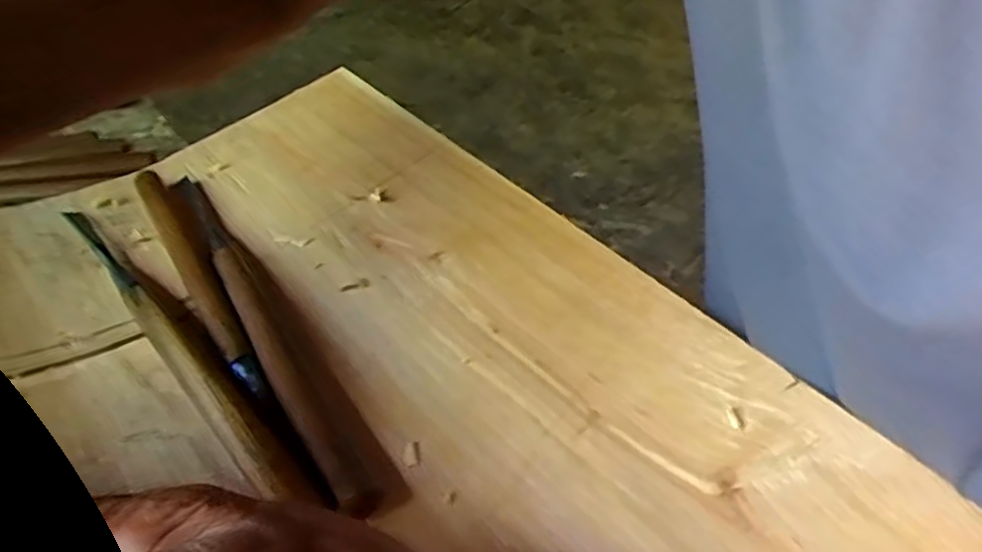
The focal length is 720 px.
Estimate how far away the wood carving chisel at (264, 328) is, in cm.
34.0
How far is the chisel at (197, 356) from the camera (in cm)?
32.4
